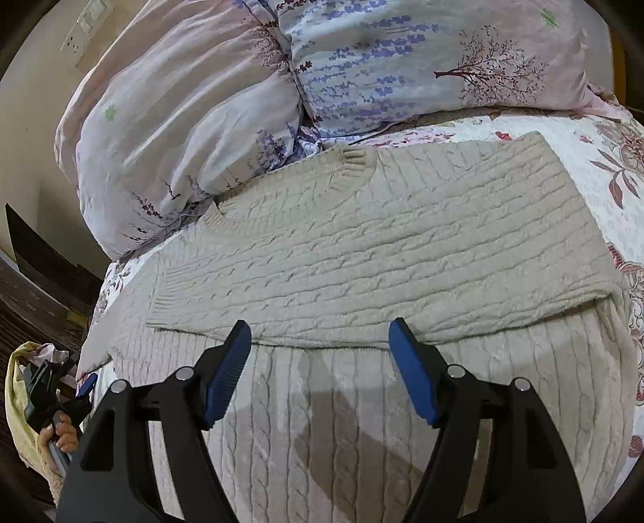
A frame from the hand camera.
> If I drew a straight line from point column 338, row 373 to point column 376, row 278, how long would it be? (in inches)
That's roughly 2.4 inches.
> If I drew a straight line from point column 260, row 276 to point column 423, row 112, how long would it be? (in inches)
That's roughly 9.2 inches.
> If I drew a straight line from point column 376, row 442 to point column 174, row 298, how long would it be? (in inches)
That's roughly 9.4 inches.
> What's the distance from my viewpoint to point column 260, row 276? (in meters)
Looks like 0.193 meters.
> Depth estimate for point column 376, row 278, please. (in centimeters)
It's 14.8 centimeters away.
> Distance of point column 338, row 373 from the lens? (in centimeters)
That's 12.6 centimeters.
